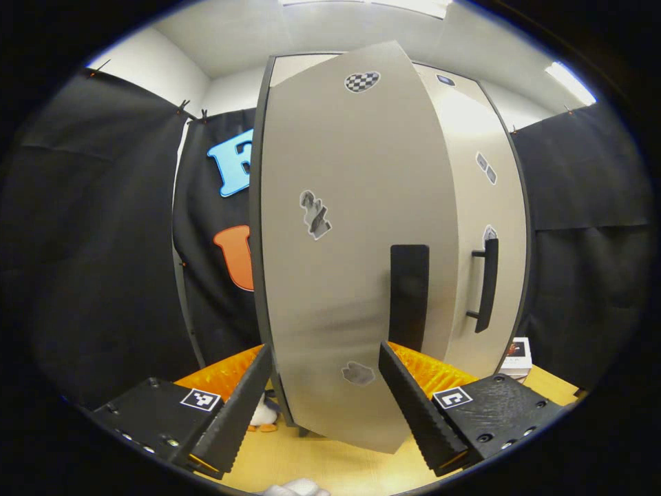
> Is the point at (434, 286) farther from the camera than the point at (184, 320), or is it the other way around? Answer in a sentence.
The point at (184, 320) is the farther one.
> Is the point at (224, 153) farther from the camera than the point at (467, 341), or is it the other way around? Answer in a sentence.
The point at (224, 153) is the farther one.
> The point at (449, 288) is less than 39 centimeters from camera, true? (Y/N)
Y
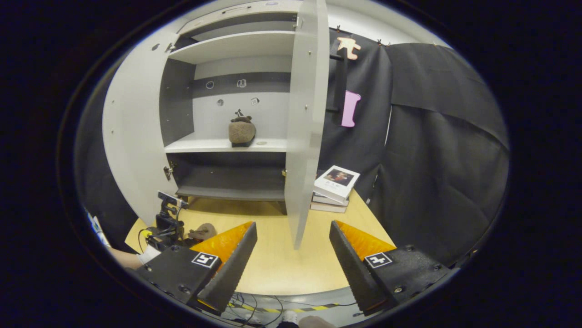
> Is the point at (354, 151) farther from the camera than the point at (328, 193), or is it the other way around? Answer in a sentence.
The point at (354, 151) is the farther one.
> Is the point at (264, 177) farther from the camera than the point at (201, 226), or is it the other way around? Answer in a sentence.
The point at (264, 177) is the farther one.
> The point at (223, 76) is less than 20 centimeters from camera, true? (Y/N)
N
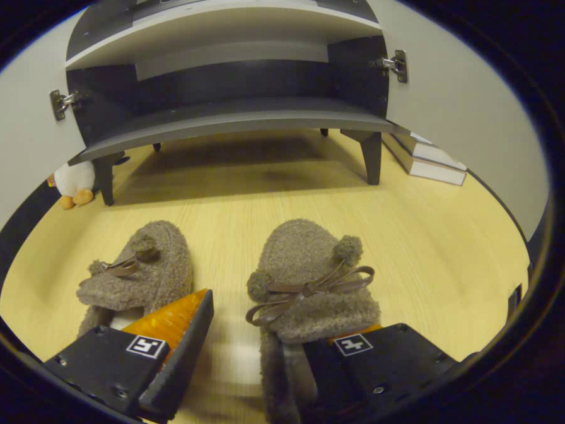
> Is the point at (188, 94) farther from the camera than the point at (161, 339), or is it the other way around? Answer in a sentence.
The point at (188, 94) is the farther one.
> Is the point at (219, 294) farther from the camera than the point at (333, 345), or is it the other way around? Answer in a sentence.
The point at (219, 294) is the farther one.
> The point at (248, 363) is less than 6 centimeters from camera, true? (Y/N)
N
